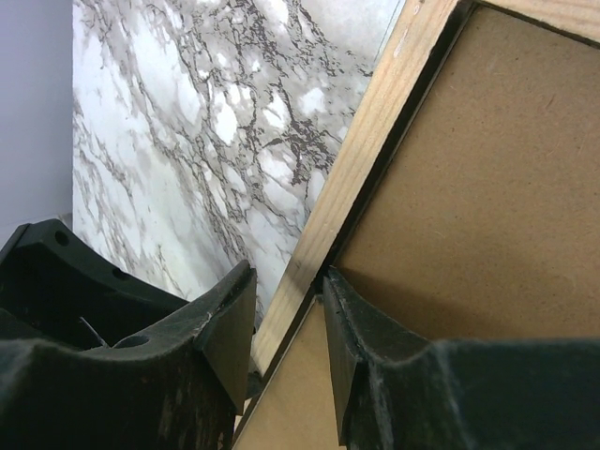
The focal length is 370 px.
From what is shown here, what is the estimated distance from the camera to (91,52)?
346 mm

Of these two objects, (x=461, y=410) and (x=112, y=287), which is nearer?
(x=461, y=410)

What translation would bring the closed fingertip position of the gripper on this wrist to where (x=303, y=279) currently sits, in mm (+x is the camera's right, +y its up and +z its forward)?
(6, -2, 6)

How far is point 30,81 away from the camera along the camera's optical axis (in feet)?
1.389

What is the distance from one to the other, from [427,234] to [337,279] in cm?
3.2

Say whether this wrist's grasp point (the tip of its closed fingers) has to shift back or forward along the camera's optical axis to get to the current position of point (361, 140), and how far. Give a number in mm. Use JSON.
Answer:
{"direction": "back", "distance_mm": 25}

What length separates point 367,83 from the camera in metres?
0.136

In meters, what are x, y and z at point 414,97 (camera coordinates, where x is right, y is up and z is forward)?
(0.034, 0.039, 0.111)

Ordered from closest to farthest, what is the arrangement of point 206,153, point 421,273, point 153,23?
point 421,273
point 206,153
point 153,23

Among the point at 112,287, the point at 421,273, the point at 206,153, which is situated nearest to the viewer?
the point at 421,273

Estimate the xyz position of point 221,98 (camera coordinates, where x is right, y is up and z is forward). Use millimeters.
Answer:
(-46, 72, 205)

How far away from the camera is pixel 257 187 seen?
195 millimetres

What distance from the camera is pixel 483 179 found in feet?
0.338

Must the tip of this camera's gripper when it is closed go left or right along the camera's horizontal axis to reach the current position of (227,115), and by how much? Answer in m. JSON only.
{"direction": "left", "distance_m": 0.036}

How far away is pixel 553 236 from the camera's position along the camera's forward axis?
9.3cm

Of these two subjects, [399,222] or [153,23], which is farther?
[153,23]

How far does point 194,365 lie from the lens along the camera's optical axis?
0.070 meters

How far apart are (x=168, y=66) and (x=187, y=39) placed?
1.22 inches

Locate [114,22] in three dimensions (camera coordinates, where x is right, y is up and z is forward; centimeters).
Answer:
(-15.3, 16.7, 29.5)

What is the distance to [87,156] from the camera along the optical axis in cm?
41.2

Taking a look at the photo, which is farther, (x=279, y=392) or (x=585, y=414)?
(x=279, y=392)

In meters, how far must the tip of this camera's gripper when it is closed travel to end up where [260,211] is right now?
0.059

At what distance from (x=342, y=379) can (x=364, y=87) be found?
0.340 feet

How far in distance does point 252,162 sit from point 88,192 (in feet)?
1.094

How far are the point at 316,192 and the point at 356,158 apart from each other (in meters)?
0.041

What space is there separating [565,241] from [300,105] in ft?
0.374

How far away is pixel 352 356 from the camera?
0.066 meters
